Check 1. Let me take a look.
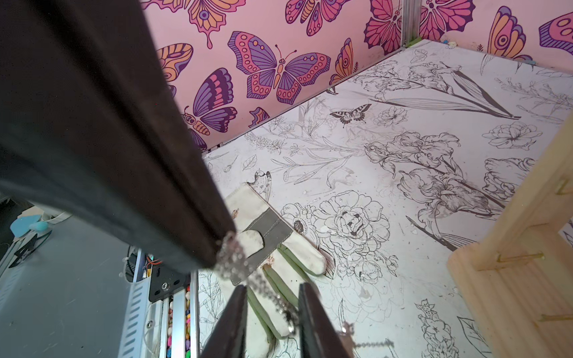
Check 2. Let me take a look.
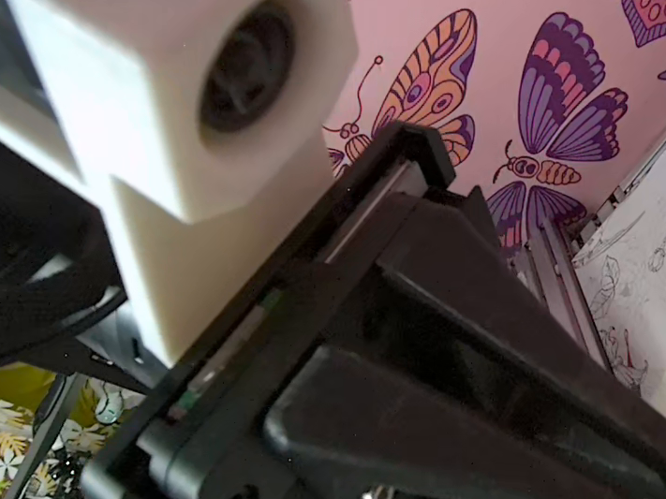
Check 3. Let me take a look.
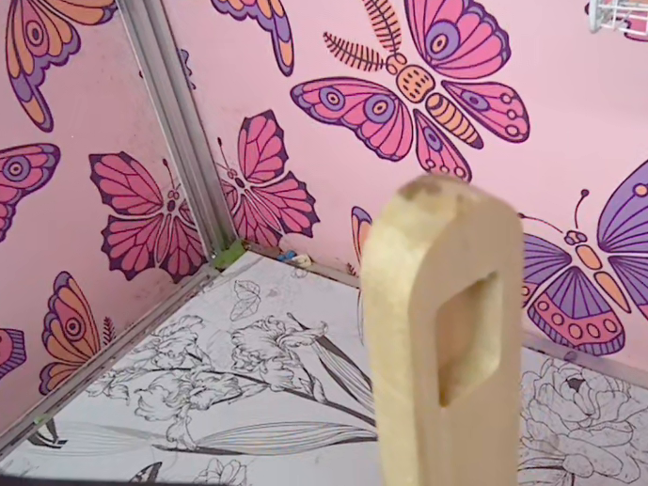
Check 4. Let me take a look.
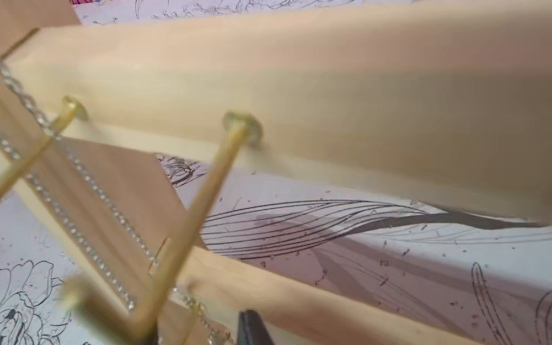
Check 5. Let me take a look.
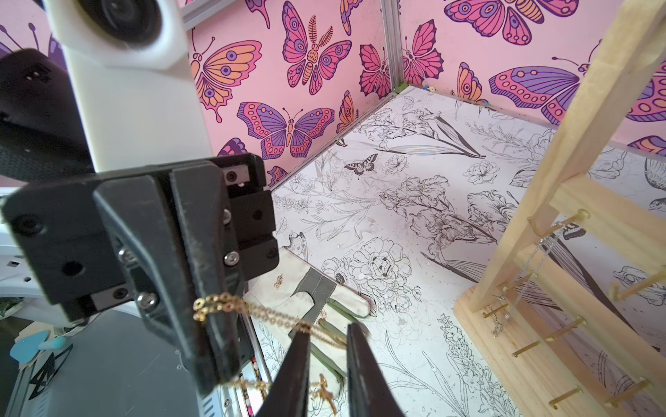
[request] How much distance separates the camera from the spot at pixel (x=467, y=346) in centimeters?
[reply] 33.1 cm
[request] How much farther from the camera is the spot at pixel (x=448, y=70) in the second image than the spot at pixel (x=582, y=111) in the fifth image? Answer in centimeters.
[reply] 51.7 cm
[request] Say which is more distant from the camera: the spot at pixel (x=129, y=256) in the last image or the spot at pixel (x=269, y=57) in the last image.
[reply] the spot at pixel (x=269, y=57) in the last image
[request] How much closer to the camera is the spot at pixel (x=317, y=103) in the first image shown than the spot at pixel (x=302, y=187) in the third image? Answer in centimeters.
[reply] 11.8 cm
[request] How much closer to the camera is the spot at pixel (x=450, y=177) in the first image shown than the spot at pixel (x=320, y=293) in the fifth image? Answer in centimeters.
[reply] 9.3 cm
